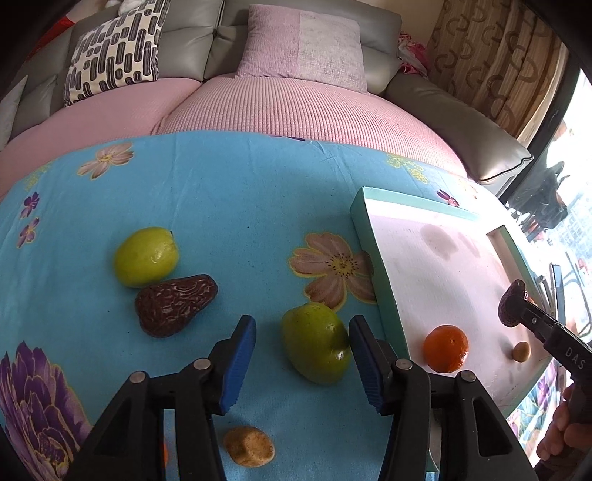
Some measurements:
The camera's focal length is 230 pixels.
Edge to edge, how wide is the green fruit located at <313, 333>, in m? 0.032 metres
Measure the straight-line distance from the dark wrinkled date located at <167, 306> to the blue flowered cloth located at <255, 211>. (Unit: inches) 4.4 inches
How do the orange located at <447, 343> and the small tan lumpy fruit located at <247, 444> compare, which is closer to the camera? the small tan lumpy fruit
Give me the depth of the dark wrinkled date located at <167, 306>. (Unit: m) 0.108 metres
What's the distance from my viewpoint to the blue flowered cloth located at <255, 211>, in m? 0.190 metres
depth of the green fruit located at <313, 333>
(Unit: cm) 10.4 centimetres
